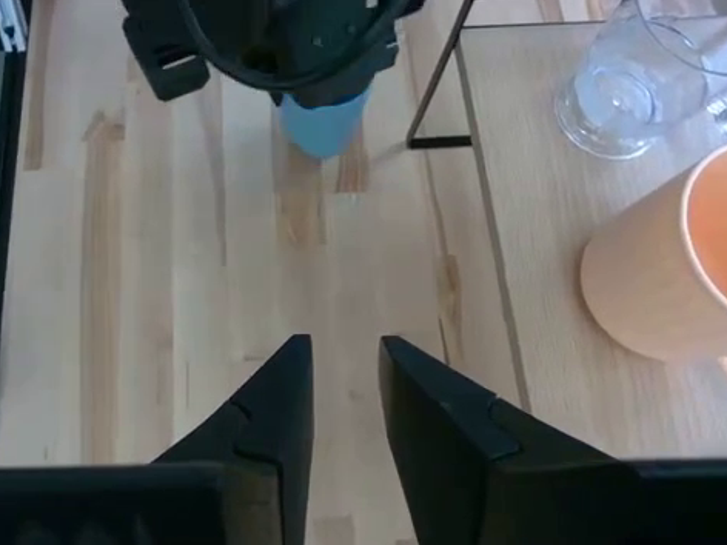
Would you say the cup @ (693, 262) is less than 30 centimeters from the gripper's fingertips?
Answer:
yes
